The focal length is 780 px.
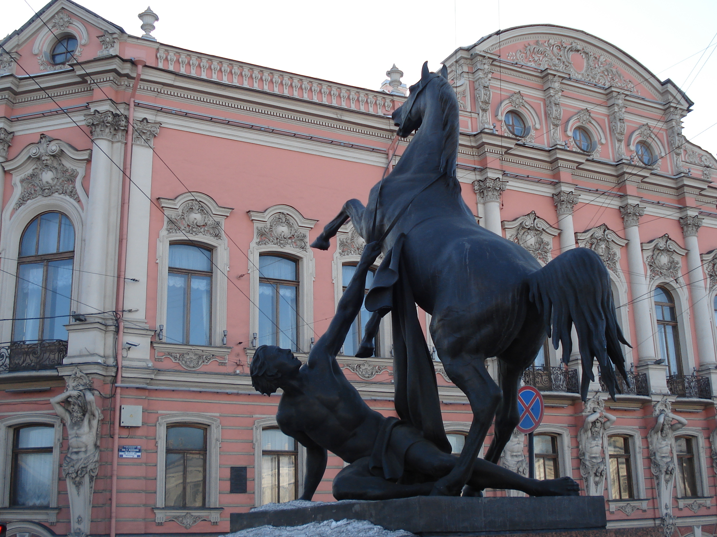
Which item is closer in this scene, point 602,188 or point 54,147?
point 54,147

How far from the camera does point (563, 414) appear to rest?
668 inches

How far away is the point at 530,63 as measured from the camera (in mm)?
19902

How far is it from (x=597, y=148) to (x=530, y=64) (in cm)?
280

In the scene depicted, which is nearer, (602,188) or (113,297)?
(113,297)

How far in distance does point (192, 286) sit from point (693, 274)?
42.4 ft

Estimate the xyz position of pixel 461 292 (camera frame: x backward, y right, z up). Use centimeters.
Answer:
(-351, 47, -11)

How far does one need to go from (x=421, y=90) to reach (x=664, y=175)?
57.7 feet

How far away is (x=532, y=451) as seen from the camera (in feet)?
24.6

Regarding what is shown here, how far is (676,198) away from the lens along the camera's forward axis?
811 inches

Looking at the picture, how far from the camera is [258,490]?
13.8m

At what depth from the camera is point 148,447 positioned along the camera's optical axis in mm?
13080

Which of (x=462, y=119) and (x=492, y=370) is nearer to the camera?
(x=492, y=370)

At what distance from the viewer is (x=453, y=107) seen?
424 cm

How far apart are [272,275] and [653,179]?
1082 cm

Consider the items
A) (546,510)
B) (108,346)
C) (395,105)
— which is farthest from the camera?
(395,105)

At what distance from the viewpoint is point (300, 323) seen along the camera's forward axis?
15442 mm

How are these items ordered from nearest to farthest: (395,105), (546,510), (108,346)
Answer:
(546,510), (108,346), (395,105)

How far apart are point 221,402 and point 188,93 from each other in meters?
6.04

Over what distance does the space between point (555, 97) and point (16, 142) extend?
12525 mm

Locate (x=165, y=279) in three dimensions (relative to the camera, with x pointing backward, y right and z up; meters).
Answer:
(-14.23, -3.53, -0.20)

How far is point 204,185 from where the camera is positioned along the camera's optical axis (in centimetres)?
1507

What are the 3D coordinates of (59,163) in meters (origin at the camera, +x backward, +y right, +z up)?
(-14.57, -5.57, 1.97)
